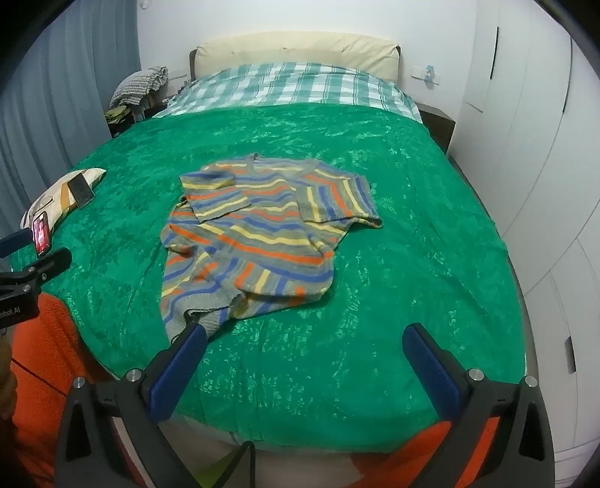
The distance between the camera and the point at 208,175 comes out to 17.4 in.
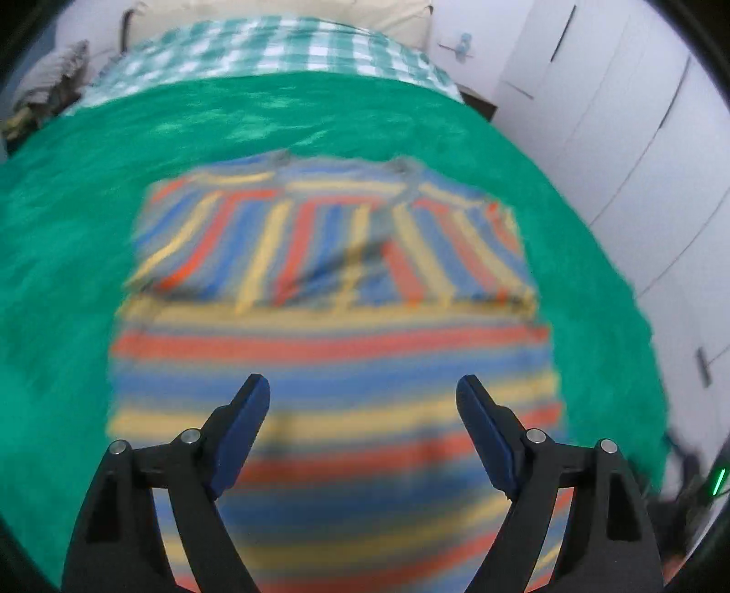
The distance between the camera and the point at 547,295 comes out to 11.9 in.
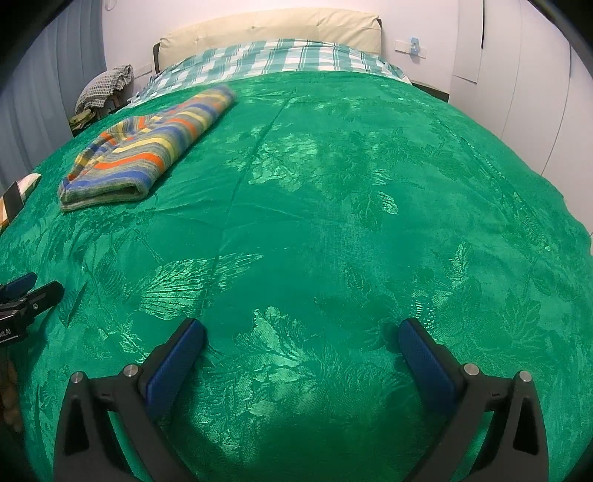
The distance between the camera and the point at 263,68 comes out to 33.1 in.
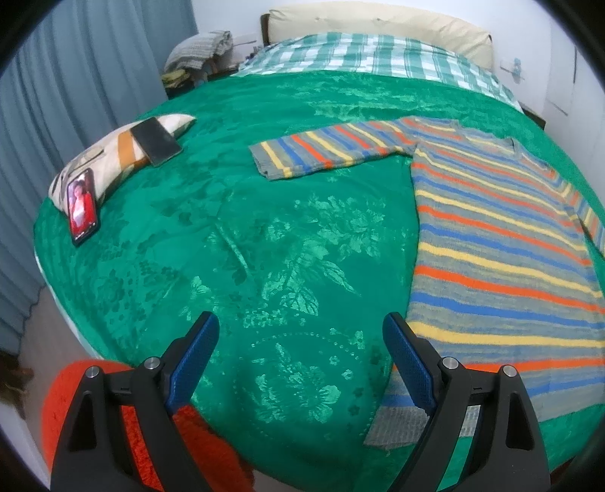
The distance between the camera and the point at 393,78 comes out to 27.5 in.
